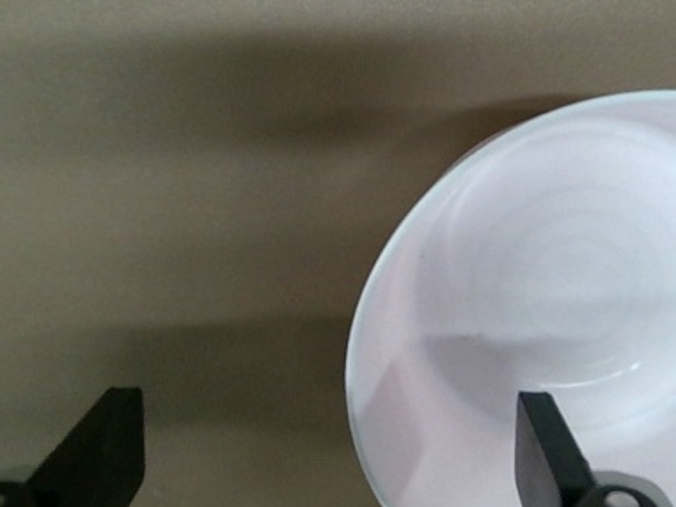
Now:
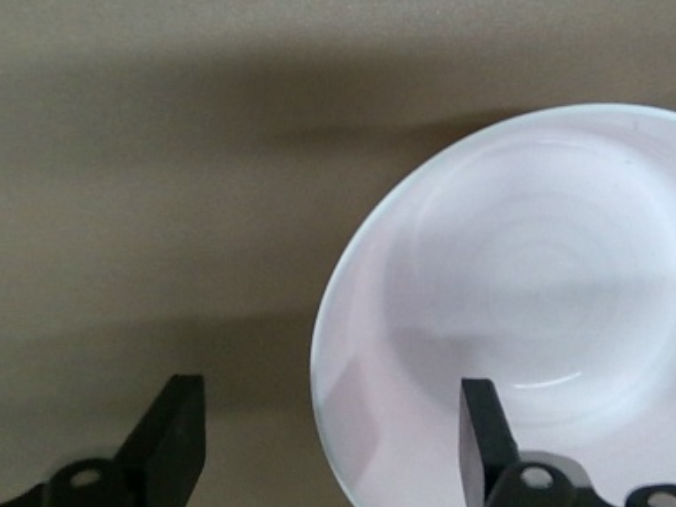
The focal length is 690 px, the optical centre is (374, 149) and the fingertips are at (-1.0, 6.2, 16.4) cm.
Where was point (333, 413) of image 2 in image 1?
[371, 425]
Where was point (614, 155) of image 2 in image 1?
[666, 146]
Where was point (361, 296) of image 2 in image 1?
[395, 297]
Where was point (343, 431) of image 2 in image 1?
[382, 444]
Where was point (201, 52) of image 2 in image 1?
[231, 23]
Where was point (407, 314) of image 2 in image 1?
[440, 313]
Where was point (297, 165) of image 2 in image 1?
[329, 149]
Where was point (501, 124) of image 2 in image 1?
[554, 112]
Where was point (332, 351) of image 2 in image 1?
[368, 358]
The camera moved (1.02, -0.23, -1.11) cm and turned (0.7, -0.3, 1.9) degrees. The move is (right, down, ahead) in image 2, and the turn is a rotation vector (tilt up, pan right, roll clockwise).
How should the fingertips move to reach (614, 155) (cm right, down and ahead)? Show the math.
Same point in image 1: (666, 146)
Lens distortion: small
Without the rotation = (666, 146) rotated by (-0.7, 0.3, -1.9) degrees = (670, 145)
Shift in x = 670 - 614 = 56 px
Pixels from centre = 670 - 374 = 296 px
Depth = (focal length * move right - pixels from centre * move ahead) / shift = (690 * 1.02 - 296 * (-1.11)) / 56 = (703.8 - (-328.56)) / 56 = 1032.36 / 56 = 18.4 cm
Right of the camera = (x - centre x) * depth / focal length = (614 - 374) * 18.4 / 690 = 6.4 cm
Down from the camera = (y - centre y) * depth / focal length = (155 - 149) * 18.4 / 690 = 0.2 cm
From the fingertips = (right, down, depth) - fingertips = (6.4, 0.2, 18.4) - (-1.0, 6.2, 16.4) = (7.4, -6.0, 2.0) cm
Between the fingers? no
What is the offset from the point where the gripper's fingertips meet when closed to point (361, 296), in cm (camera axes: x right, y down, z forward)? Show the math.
Same point in image 1: (395, 297)
Lens distortion: small
Without the rotation = (395, 297) rotated by (-0.7, 0.3, -1.9) degrees = (404, 305)
Shift in x = 404 - 361 = 43 px
Pixels from centre = 404 - 374 = 30 px
Depth = (focal length * move right - pixels from centre * move ahead) / shift = (690 * 1.02 - 30 * (-1.11)) / 43 = (703.8 - (-33.3)) / 43 = 737.1 / 43 = 17.1 cm
Right of the camera = (x - centre x) * depth / focal length = (361 - 374) * 17.1 / 690 = -0.3 cm
Down from the camera = (y - centre y) * depth / focal length = (296 - 149) * 17.1 / 690 = 3.6 cm
From the fingertips = (right, down, depth) - fingertips = (-0.3, 3.6, 17.1) - (-1.0, 6.2, 16.4) = (0.7, -2.6, 0.7) cm
Between the fingers? no
